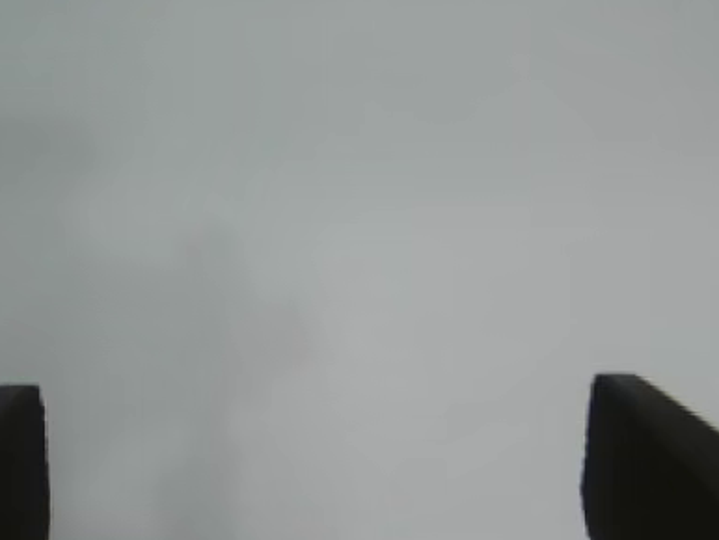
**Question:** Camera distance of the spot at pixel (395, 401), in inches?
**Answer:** ~13.9 inches.

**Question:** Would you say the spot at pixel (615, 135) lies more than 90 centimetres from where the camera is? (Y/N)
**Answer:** N.

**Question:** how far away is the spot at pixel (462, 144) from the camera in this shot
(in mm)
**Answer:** ~406 millimetres.

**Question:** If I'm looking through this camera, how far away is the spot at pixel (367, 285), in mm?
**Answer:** ~373 millimetres.

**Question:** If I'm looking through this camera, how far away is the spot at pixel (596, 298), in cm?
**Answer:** ~37.7 centimetres.

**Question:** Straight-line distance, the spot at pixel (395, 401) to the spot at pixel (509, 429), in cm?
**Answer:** ~4.2 centimetres.

